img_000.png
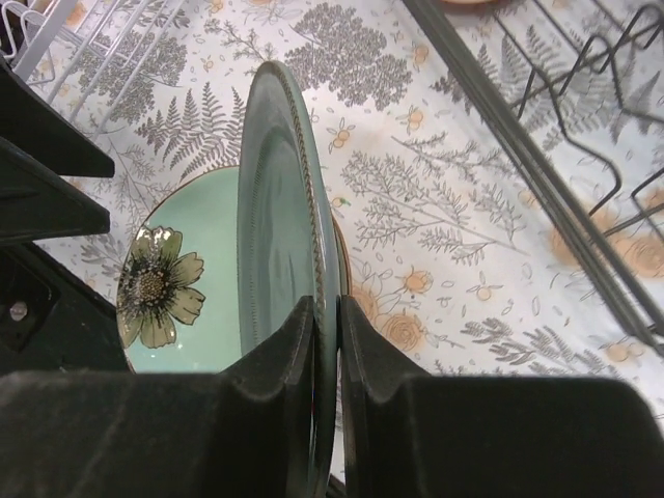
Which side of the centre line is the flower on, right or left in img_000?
left
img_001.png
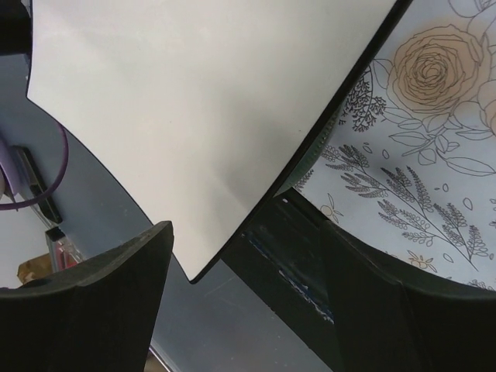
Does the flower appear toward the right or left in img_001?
right
